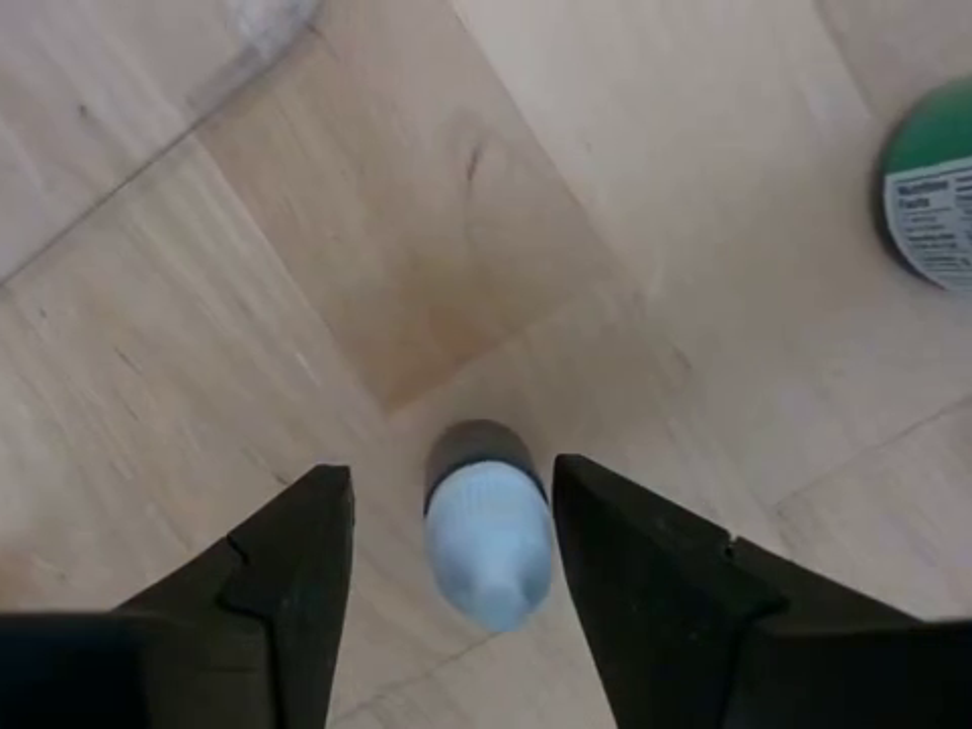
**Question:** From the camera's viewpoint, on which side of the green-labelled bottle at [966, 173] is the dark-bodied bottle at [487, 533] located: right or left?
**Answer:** left

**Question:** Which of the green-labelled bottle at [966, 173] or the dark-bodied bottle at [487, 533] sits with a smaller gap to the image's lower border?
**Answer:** the dark-bodied bottle

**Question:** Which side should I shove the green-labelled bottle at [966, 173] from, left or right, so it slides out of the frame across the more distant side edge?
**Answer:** right

